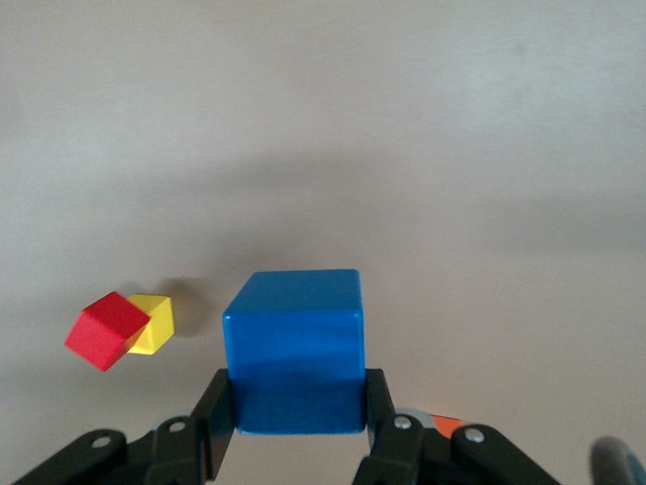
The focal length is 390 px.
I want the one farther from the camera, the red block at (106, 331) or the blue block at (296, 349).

It would be the red block.

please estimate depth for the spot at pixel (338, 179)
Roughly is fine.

Maybe 40 cm.

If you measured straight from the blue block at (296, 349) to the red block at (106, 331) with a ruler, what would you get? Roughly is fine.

Straight line: 31 cm.

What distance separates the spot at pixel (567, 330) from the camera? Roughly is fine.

Around 41 cm.

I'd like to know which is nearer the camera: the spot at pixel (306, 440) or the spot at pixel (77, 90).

The closer one is the spot at pixel (77, 90).

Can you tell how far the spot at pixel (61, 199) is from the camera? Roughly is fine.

About 45 cm.

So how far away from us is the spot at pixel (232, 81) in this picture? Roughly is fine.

Around 38 cm.

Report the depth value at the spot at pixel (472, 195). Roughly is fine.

38 cm or so.

